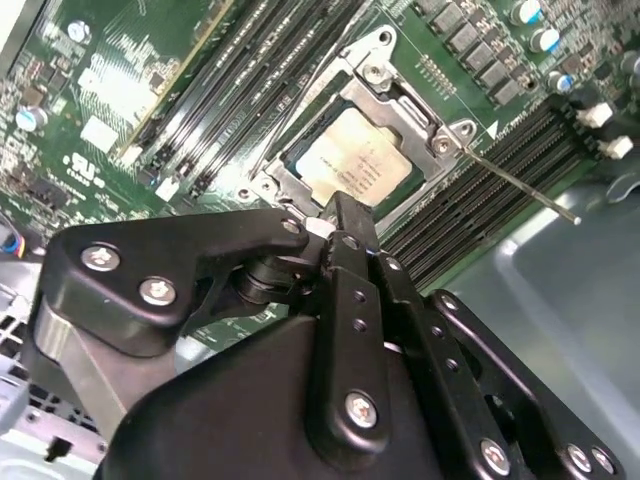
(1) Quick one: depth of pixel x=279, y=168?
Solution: 19 cm
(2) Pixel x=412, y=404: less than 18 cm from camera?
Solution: yes
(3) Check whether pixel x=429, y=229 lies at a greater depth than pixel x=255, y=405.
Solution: yes
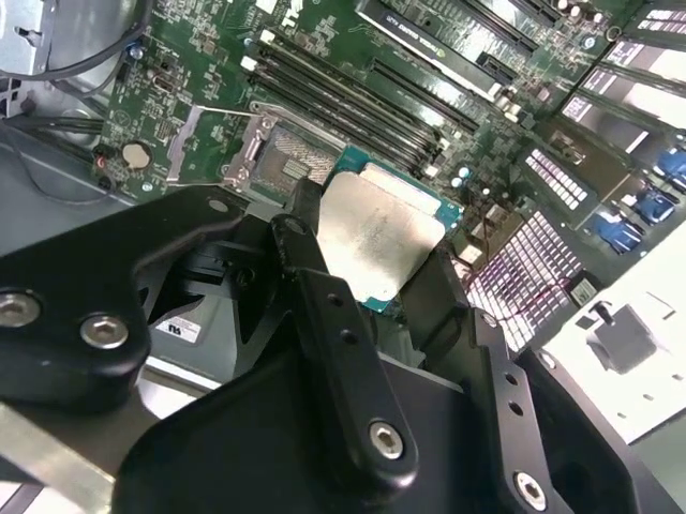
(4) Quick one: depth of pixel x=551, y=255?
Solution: 27 cm
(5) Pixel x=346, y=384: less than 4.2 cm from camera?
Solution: no
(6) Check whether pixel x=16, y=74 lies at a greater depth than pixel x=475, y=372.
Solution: yes
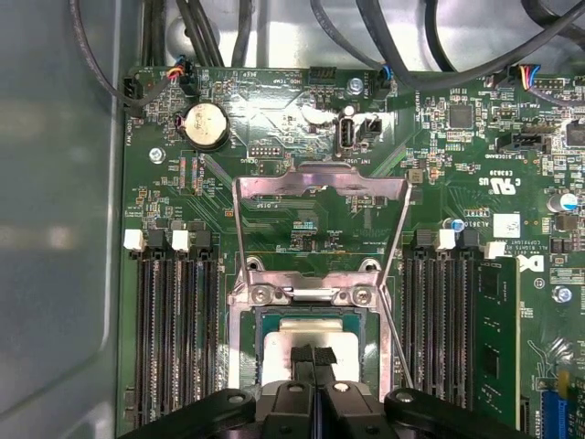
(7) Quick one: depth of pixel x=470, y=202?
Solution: 18 cm
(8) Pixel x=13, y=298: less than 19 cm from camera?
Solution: yes
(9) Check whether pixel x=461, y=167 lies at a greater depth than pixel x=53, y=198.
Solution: yes
